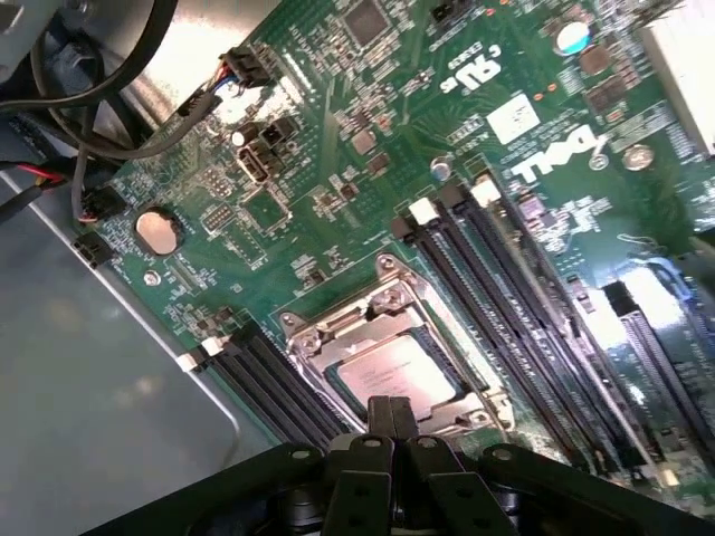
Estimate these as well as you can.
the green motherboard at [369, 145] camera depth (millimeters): 158
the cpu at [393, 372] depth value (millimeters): 193
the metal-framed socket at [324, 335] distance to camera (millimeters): 196
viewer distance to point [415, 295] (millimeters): 178
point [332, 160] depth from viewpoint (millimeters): 165
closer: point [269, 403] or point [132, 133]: point [132, 133]
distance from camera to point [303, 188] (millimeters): 173
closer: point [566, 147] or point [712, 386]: point [566, 147]
